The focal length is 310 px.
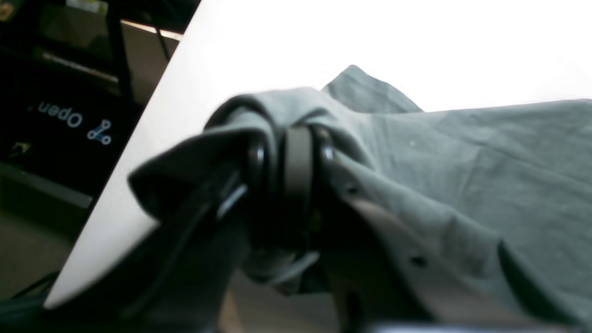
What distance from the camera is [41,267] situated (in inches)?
38.73

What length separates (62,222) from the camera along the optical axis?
1023mm

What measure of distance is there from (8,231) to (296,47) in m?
1.27

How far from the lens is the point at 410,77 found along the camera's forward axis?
330 millimetres

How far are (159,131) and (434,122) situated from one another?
0.27 metres

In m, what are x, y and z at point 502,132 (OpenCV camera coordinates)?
(0.184, -0.030, 0.280)

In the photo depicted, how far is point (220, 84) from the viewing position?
13.19 inches

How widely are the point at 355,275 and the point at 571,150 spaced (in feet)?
0.99

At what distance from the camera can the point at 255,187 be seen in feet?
0.31

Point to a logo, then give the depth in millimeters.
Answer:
(67, 118), 759 millimeters

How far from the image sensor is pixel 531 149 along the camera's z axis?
0.906ft

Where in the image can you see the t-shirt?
(478, 169)

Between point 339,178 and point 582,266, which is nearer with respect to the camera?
point 339,178

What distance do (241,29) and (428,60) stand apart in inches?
8.42

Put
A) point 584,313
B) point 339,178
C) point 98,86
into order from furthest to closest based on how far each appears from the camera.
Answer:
1. point 98,86
2. point 584,313
3. point 339,178

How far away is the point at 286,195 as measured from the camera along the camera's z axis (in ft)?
0.32

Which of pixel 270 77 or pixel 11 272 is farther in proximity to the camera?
pixel 11 272

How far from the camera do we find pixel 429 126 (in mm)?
285

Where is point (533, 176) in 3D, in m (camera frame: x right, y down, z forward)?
(0.203, 0.008, 0.270)
